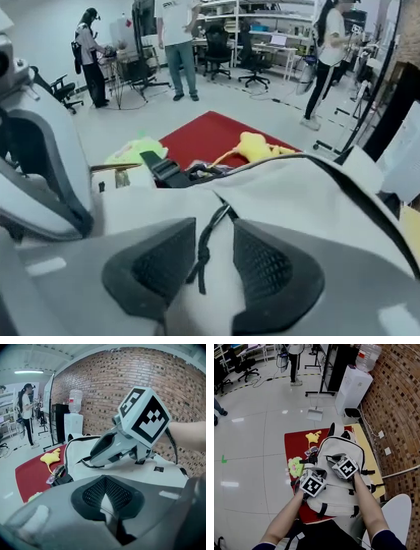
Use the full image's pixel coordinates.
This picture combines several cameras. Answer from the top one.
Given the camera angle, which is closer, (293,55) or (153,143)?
(153,143)

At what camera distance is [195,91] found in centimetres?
215.1

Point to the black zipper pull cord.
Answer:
(204, 252)

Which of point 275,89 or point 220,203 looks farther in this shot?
point 275,89

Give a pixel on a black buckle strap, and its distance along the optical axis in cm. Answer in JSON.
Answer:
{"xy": [154, 168], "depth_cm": 19.4}

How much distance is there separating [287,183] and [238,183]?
0.173 ft

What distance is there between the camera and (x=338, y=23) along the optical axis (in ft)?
2.297

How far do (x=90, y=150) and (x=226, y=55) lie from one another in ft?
10.223

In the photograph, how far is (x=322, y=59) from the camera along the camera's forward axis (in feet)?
3.340

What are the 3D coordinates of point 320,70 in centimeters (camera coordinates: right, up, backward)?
(109.8, 92.6, -110.8)

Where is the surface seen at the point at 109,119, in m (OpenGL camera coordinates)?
(-1.513, 0.677, -1.987)

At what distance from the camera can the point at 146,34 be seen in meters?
1.869

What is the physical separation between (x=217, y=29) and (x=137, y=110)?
2.517m

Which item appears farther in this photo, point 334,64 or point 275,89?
point 275,89

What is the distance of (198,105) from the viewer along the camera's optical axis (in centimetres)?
209.9

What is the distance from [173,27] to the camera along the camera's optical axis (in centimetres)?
145.6

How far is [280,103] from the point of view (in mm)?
2082

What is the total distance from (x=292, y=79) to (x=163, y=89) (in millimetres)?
2870

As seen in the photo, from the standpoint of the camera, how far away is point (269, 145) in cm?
28.0
